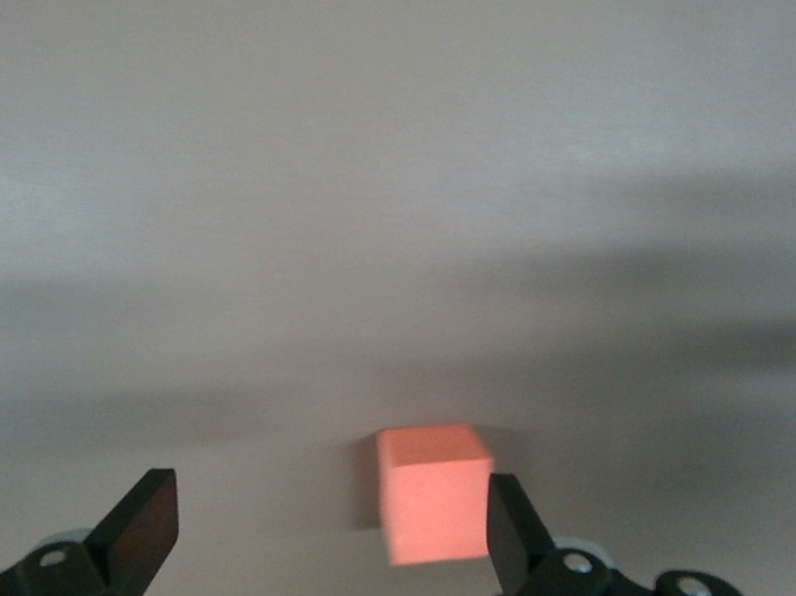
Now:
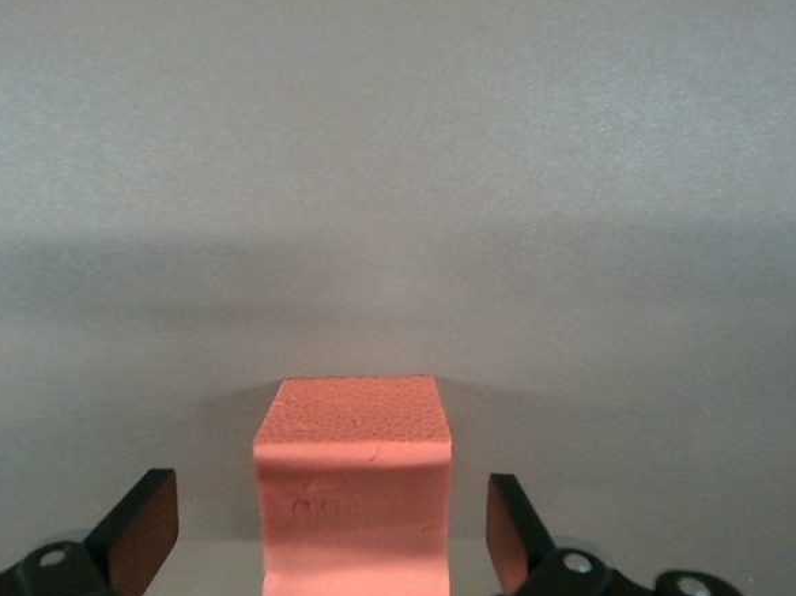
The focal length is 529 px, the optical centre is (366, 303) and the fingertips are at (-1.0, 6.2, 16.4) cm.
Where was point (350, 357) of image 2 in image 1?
[411, 409]
